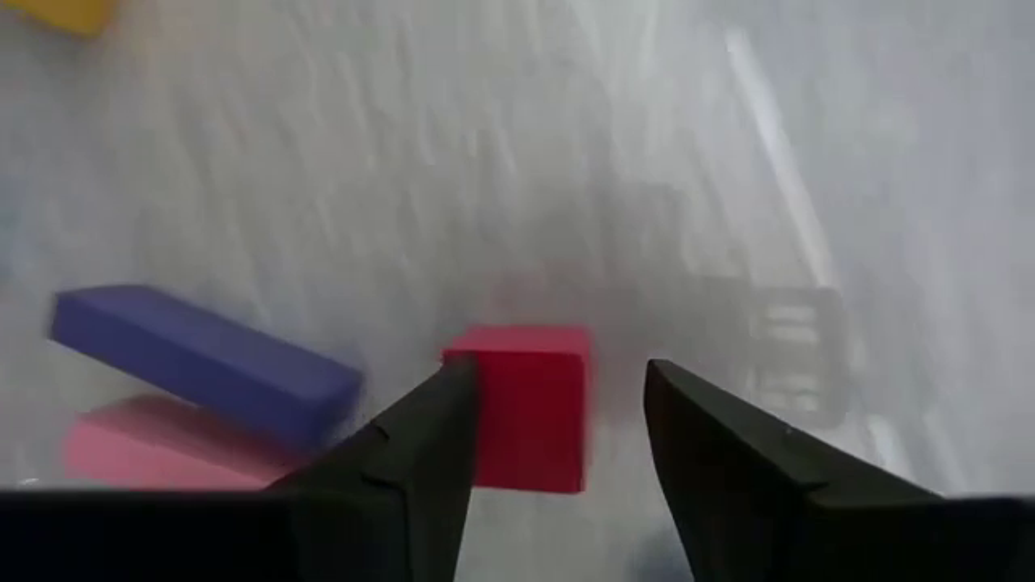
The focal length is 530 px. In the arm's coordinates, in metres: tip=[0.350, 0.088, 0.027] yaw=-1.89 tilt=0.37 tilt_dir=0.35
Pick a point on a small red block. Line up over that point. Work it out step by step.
Small red block: at (534, 358)
Where the gripper would land: (568, 379)
Offset right in the picture ≈ -0.006 m
Offset up in the picture ≈ 0.005 m
Picture right, in the arm's axes = (cos(yaw), sin(yaw)) = (cos(-1.89), sin(-1.89)) = (-0.314, -0.949)
Picture up, in the arm's axes = (-sin(yaw), cos(yaw)) = (0.949, -0.314)
Move = offset right × picture right + offset up × picture up = -0.006 × (-0.314, -0.949) + 0.005 × (0.949, -0.314) = (0.007, 0.004) m
Goal = tip + move = (0.350, 0.088) + (0.007, 0.004) = (0.357, 0.092) m
Distance to move = √(0.007² + 0.004²) = 0.008 m
Lined up already (within 0.02 m)? 0.008 < 0.02, so yes
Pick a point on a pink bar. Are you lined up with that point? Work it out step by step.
Pink bar: at (149, 443)
Where the gripper would land: (568, 379)
Offset right in the picture ≈ -0.109 m
Offset up in the picture ≈ -0.022 m
Picture right, in the arm's axes = (cos(yaw), sin(yaw)) = (cos(-1.89), sin(-1.89)) = (-0.314, -0.949)
Picture up, in the arm's axes = (-sin(yaw), cos(yaw)) = (0.949, -0.314)
Move = offset right × picture right + offset up × picture up = -0.109 × (-0.314, -0.949) + (-0.022) × (0.949, -0.314) = (0.013, 0.110) m
Goal = tip + move = (0.350, 0.088) + (0.013, 0.110) = (0.363, 0.198) m
Distance to move = √(0.013² + 0.110²) = 0.111 m
Lined up (within 0.02 m)? 0.111 ≥ 0.02, so no
